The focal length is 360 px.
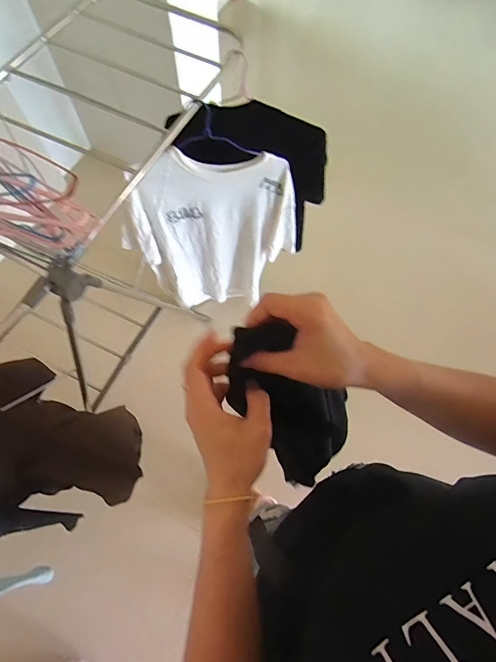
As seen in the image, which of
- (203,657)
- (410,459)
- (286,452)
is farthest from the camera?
(286,452)

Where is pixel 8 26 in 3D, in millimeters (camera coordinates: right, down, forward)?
(-937, -1190, 1393)

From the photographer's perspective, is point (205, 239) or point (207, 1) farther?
point (207, 1)

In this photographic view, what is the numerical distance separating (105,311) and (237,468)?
902mm

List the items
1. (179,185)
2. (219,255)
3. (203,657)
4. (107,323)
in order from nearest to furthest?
1. (203,657)
2. (179,185)
3. (107,323)
4. (219,255)

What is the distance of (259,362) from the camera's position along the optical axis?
296 mm

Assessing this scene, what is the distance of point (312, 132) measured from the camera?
3.357 feet

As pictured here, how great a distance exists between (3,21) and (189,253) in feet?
3.88

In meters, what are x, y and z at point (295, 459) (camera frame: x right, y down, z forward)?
(0.111, 0.301, 0.853)

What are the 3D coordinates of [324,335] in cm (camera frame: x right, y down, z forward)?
(6.0, 0.3, 28.3)

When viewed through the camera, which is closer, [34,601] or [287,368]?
[287,368]

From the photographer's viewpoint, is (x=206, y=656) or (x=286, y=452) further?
(x=286, y=452)

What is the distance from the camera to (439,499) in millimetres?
377

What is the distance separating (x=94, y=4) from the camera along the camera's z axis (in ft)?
2.85

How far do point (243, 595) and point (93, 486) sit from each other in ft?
1.61

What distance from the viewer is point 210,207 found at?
1046 millimetres

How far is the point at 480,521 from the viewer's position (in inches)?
14.23

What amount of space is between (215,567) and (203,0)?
184.2cm

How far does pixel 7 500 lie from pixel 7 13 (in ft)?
5.79

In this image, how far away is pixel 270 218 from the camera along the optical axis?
1126 millimetres

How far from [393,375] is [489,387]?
0.336 ft

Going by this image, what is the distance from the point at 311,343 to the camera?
283mm

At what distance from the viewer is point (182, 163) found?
0.88m
